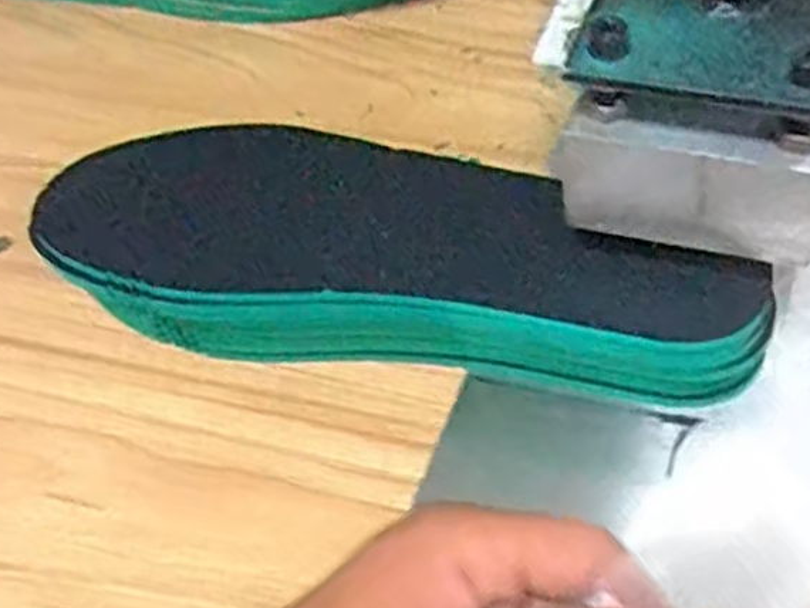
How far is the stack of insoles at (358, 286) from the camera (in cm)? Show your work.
Edges: (30, 216), (775, 300)
Real size: about 28.2 cm
Size in pixels = sqrt((775 - 30)^2 + (300 - 216)^2) = 750 px
Focal length: about 980 px
Depth = focal length * real size / size in pixels = 980 * 28.2 / 750 = 36.8 cm
